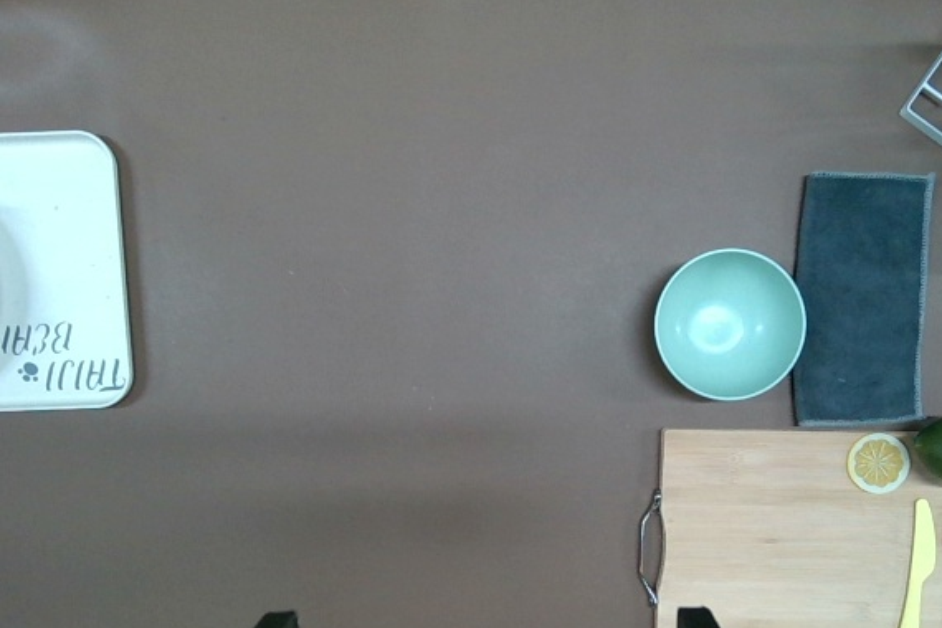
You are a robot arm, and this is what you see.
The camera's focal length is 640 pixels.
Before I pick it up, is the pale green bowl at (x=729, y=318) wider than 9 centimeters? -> Yes.
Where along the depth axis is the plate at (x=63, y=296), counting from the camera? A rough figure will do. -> About 62 centimeters.
